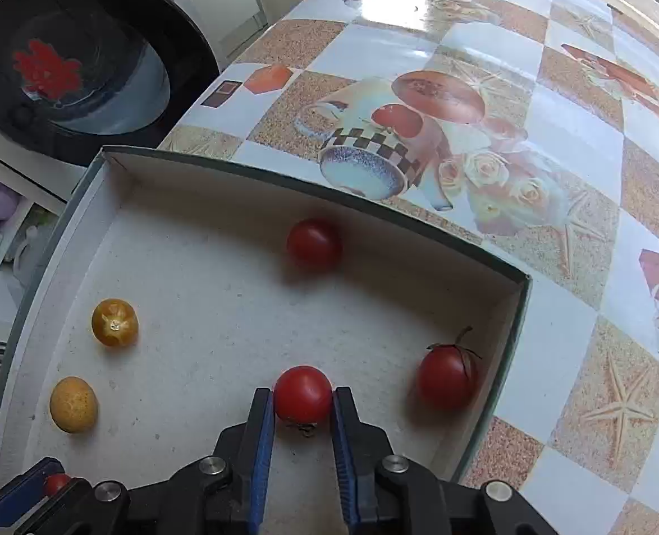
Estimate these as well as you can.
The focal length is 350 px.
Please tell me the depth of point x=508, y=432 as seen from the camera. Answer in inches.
roughly 4.4in

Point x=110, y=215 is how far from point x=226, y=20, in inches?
roughly 45.1in

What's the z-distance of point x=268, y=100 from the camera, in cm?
roughly 18.8cm

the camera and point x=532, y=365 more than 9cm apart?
yep

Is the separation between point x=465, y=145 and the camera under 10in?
yep

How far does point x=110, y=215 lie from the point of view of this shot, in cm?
roughly 17.1cm

